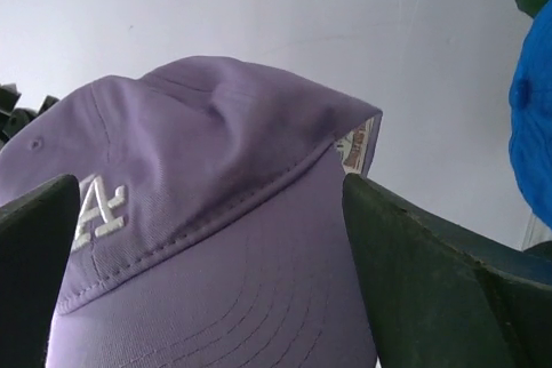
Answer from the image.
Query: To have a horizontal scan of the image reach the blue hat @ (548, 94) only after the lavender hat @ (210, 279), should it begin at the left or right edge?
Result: left
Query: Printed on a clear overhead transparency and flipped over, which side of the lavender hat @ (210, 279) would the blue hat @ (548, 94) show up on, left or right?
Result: left
